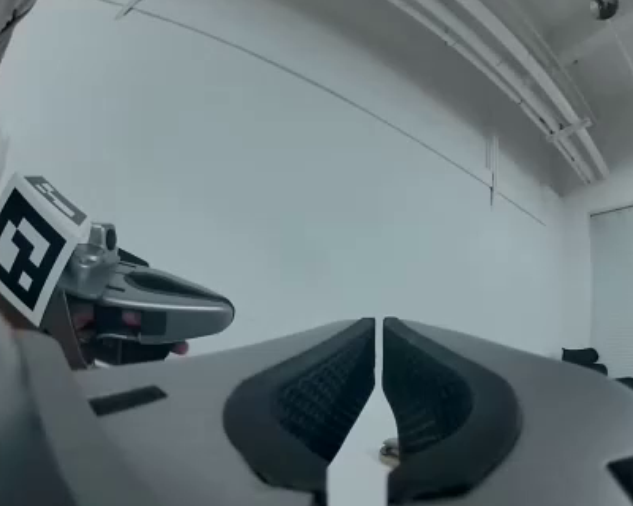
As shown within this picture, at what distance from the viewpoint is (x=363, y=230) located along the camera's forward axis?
3.308 feet

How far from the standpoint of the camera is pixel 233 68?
2.860ft

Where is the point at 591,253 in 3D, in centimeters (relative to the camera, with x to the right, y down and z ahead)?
(240.8, 14.9, 127.7)

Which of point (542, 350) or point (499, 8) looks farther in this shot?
point (542, 350)

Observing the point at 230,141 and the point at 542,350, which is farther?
the point at 542,350

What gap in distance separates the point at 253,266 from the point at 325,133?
628 mm

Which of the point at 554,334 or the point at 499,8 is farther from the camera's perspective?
the point at 554,334

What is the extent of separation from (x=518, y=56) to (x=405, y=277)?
4.627ft

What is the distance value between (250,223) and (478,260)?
1216 mm

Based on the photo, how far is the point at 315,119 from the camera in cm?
96.7

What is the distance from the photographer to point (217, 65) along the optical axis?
0.855 m

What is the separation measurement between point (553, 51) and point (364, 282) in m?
2.551

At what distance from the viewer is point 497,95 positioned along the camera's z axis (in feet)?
4.542

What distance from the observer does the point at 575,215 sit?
144.6 centimetres

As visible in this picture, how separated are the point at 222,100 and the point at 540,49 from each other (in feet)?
7.520

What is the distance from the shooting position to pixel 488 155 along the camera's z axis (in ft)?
4.187

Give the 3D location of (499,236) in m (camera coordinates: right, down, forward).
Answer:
(1.165, -0.067, 1.251)

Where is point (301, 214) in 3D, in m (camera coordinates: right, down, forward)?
(-0.061, -0.150, 0.945)

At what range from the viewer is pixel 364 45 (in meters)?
1.048

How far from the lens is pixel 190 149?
844 millimetres

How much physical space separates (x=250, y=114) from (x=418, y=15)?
1026 mm
